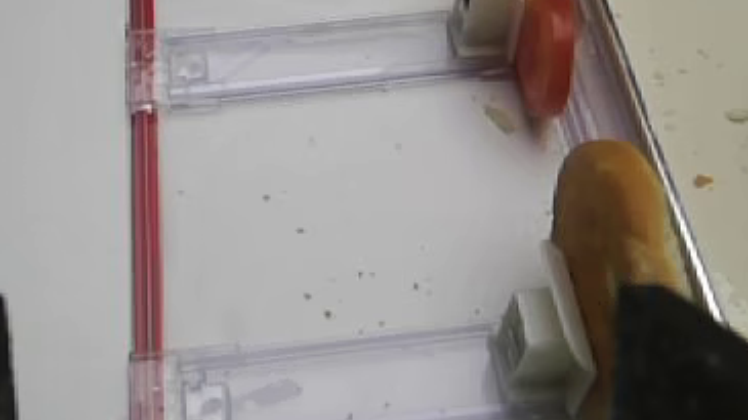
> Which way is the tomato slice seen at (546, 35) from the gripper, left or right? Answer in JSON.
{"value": "right"}
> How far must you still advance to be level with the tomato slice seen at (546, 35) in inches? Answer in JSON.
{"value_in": 9.2}
